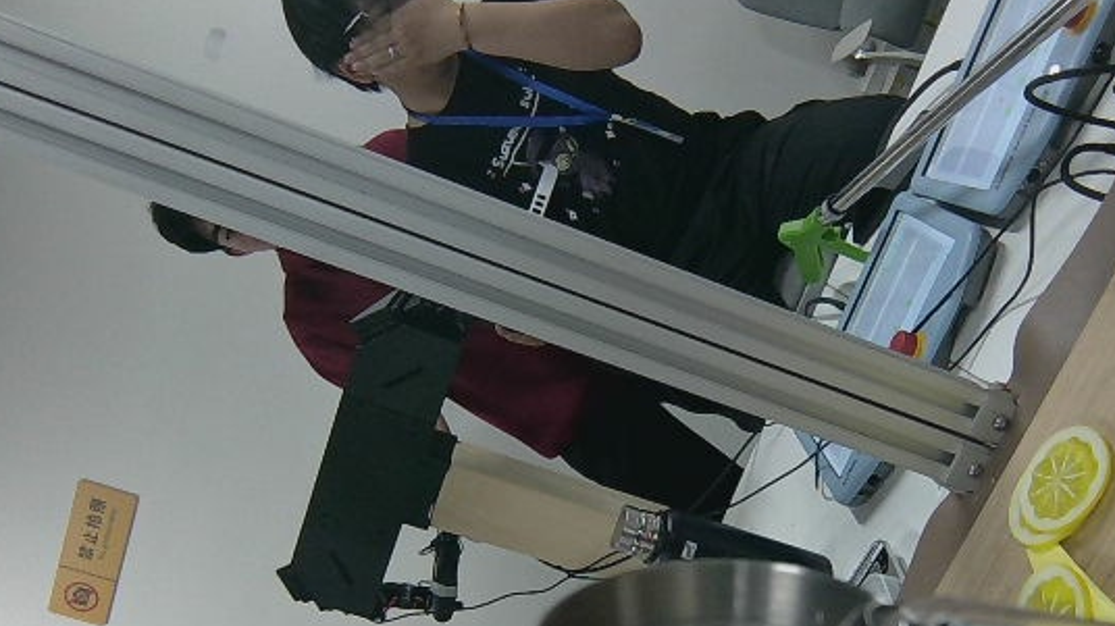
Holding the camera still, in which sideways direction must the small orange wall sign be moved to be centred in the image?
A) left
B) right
B
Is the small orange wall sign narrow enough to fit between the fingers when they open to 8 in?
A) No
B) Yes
B
